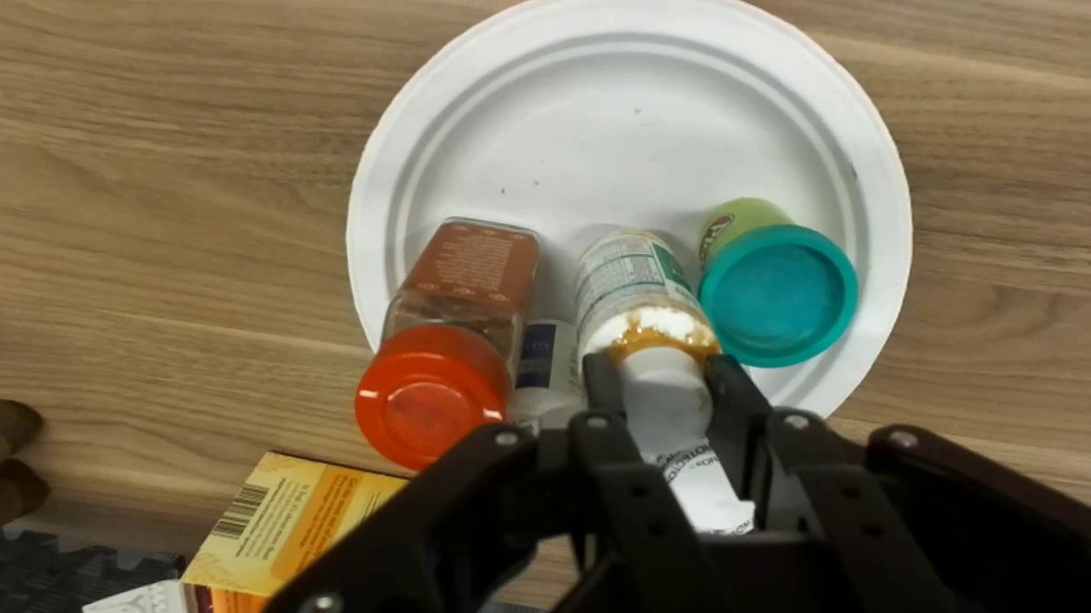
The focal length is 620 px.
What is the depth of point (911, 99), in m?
0.226
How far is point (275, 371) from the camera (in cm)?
31.2
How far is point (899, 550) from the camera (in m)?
0.084
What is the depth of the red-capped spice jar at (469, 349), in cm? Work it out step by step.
True size ≈ 4.1 cm
Endpoints: (383, 331), (517, 359)
Size in the image = √((517 - 383)² + (359 - 331)²) = 137 px
Distance from the camera = focal length × true size / size in the image = 620 × 4.1 / 137 = 18.6 cm
